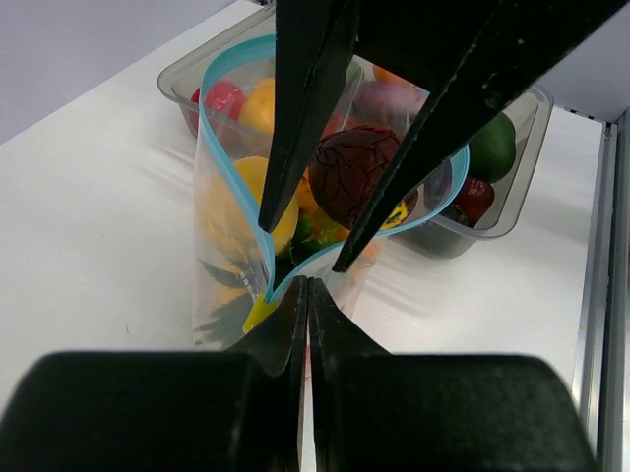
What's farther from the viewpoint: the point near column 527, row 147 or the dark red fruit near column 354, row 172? The point near column 527, row 147
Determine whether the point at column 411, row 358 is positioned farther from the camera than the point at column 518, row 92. No
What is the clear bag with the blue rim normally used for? Storing food or other small items
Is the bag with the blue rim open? Yes, it's open.
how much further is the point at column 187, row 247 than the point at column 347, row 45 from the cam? 0.291m
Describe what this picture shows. A black gripper reaches over an open clear bag with a blue rim, which holds colourful items that look like fruit and vegetables, with a grey bin of similar items behind it on a white surface.
